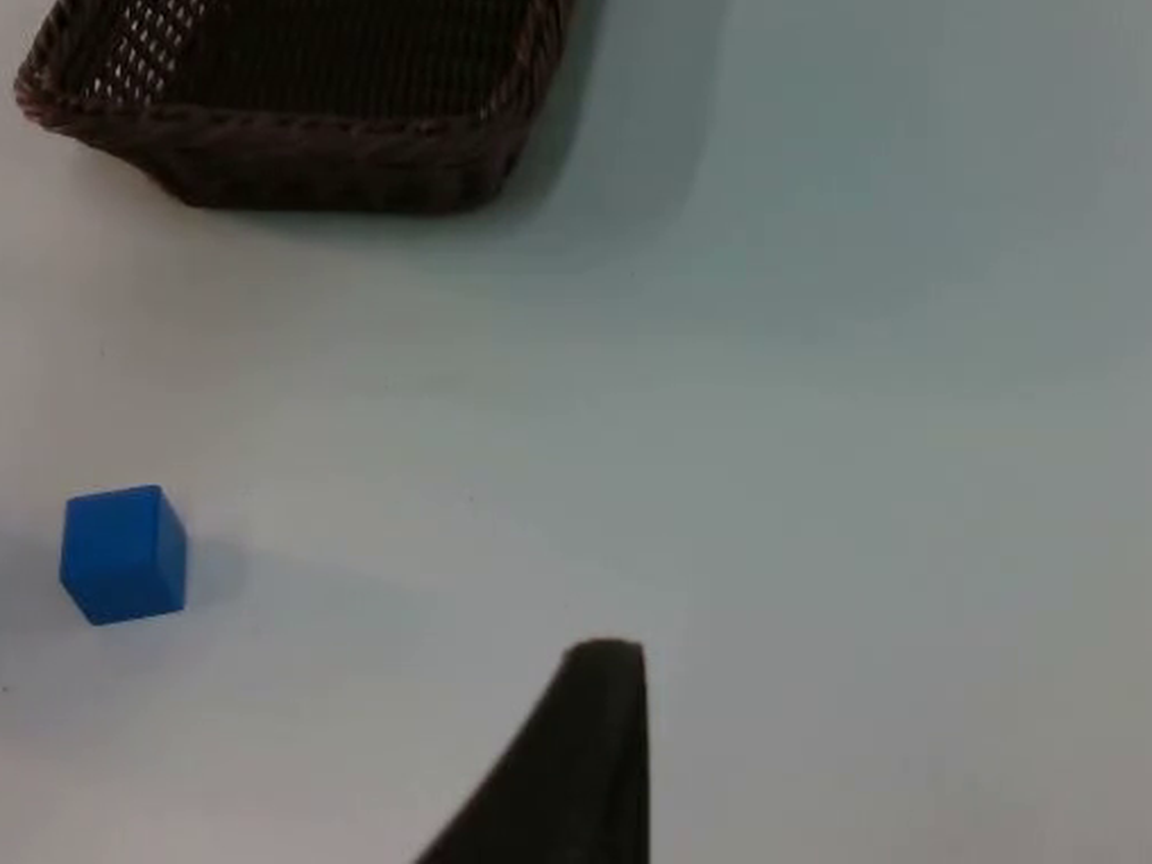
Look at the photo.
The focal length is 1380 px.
For my lab report, what is the width of the small blue cube?
approx. 1.5 inches
